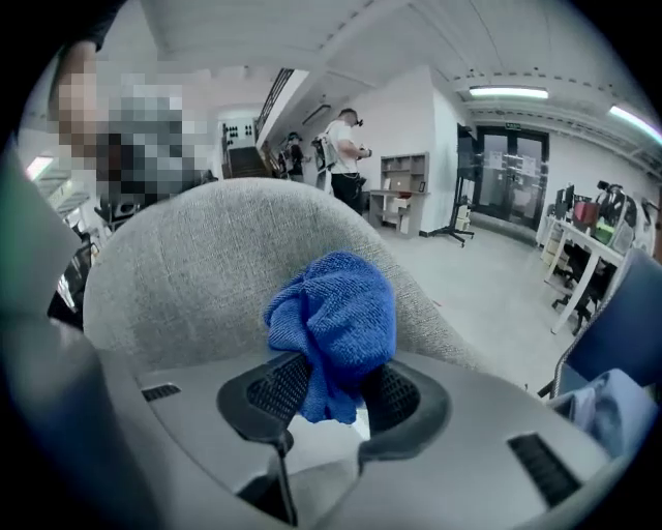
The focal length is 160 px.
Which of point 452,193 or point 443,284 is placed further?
point 452,193

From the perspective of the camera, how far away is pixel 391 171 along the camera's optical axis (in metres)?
2.454

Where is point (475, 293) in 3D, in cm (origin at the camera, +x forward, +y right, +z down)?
(111.0, 125.5, 23.5)

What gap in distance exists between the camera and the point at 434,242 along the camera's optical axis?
2.199 m

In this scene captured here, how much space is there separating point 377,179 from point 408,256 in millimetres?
1839

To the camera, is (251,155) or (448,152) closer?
(448,152)

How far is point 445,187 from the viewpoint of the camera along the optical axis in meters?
2.208

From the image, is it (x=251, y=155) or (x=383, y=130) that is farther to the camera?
(x=251, y=155)

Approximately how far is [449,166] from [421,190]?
862mm

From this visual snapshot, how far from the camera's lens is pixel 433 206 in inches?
87.53

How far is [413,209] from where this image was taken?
2164 millimetres

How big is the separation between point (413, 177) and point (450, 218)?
1.317 m

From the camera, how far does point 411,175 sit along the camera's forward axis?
2.164 meters

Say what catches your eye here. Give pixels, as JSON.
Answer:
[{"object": "cloth", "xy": [337, 321]}]

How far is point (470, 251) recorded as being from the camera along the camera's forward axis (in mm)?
1892

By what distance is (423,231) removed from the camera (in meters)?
2.412

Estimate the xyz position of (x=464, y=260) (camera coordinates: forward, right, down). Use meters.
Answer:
(1.657, 1.661, -0.086)

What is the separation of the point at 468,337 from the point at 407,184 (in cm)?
241.0
